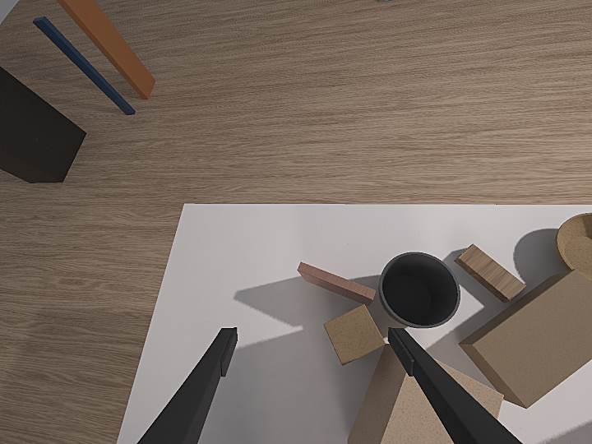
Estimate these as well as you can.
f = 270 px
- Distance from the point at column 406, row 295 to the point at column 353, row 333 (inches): 7.1
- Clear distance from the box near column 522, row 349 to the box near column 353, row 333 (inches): 4.8
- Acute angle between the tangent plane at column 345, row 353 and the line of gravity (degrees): 90
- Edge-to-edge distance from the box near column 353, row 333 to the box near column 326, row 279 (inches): 0.6
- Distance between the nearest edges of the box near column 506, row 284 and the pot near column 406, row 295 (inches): 2.2
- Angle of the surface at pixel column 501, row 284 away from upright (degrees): 90
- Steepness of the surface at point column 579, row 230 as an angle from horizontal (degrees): 38
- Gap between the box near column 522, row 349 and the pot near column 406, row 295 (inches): 1.8
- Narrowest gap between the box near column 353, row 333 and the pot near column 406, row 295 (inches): 1.2
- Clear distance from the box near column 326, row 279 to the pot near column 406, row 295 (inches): 0.2
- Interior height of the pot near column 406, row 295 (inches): 3.4
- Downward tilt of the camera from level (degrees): 64
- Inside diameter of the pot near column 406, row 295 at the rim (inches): 3.9
